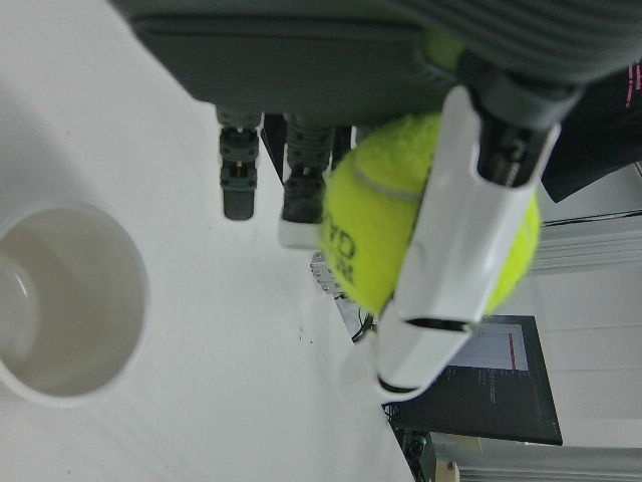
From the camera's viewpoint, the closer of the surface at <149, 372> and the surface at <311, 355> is the surface at <149, 372>.
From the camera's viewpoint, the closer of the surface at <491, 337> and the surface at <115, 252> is the surface at <115, 252>.
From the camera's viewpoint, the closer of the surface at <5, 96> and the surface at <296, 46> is the surface at <296, 46>.
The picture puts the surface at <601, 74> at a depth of 6.3 cm.
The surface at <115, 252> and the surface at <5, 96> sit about 13.3 cm from each other.
